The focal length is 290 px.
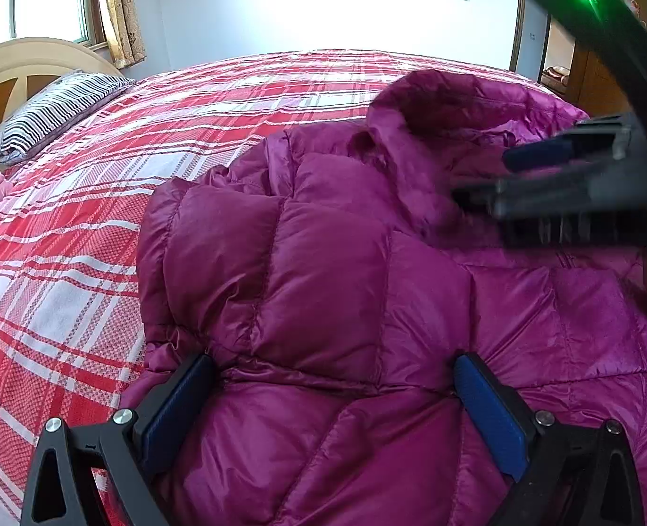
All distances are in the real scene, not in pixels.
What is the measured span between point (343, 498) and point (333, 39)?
1.974 metres

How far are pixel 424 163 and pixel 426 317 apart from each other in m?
0.078

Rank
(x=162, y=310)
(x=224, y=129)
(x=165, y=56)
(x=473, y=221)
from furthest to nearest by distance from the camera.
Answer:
1. (x=165, y=56)
2. (x=224, y=129)
3. (x=473, y=221)
4. (x=162, y=310)

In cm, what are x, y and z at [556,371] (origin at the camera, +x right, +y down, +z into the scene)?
(9.0, 4.2, 8.0)

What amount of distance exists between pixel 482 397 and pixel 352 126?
168mm

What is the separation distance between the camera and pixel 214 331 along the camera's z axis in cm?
9.6

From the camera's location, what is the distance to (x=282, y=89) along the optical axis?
1.248ft

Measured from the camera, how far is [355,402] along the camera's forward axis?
0.084 meters

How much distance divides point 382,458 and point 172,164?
0.265 m

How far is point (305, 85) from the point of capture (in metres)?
0.388

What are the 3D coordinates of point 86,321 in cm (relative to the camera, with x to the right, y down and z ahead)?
(-13.4, 3.1, 12.1)

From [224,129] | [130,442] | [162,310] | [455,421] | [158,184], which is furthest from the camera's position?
[224,129]

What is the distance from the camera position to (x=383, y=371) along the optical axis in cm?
8.9

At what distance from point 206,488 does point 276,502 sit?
0.071 feet

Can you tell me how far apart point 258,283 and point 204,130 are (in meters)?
0.261

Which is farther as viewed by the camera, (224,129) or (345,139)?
(224,129)

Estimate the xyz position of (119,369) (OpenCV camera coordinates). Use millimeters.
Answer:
(-96, 49, 105)

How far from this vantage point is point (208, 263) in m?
0.099

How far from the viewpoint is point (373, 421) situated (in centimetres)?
7.9

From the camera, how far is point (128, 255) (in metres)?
0.155

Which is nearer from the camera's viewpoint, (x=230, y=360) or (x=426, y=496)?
(x=426, y=496)

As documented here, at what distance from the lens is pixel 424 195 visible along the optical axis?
0.416ft

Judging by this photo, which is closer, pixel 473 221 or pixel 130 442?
pixel 130 442
